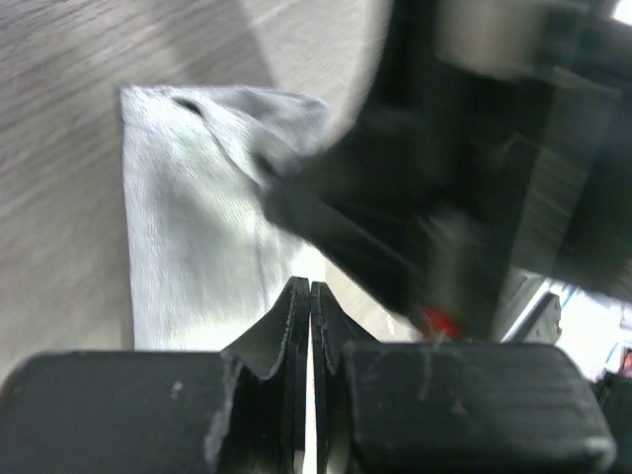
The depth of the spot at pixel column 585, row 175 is 2.6 inches.
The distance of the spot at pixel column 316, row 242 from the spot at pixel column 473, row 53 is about 3.6 inches.
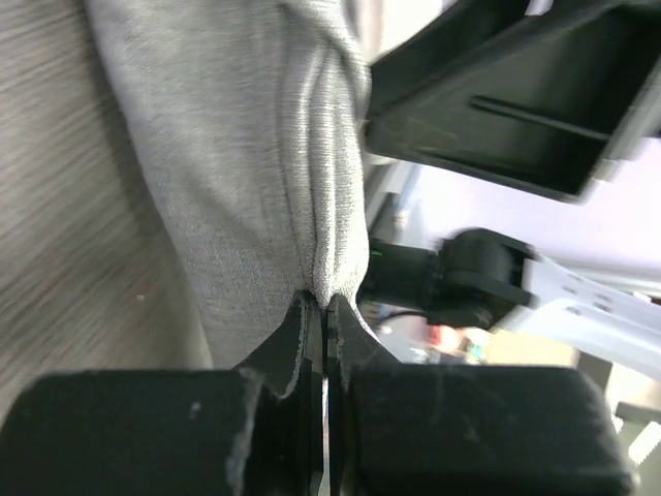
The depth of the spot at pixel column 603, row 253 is 25.2 inches.
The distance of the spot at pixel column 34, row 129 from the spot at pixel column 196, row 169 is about 1.9 inches.
